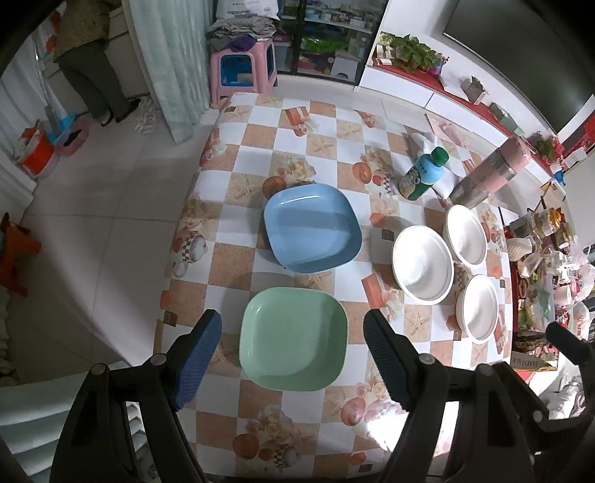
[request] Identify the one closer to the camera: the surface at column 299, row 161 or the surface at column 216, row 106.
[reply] the surface at column 299, row 161
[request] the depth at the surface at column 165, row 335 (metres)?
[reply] approximately 0.28 m
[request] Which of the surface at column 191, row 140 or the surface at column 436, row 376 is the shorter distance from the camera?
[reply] the surface at column 436, row 376
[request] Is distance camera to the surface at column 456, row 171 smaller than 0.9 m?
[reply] yes
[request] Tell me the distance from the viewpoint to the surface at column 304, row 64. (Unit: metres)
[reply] approximately 1.15 m
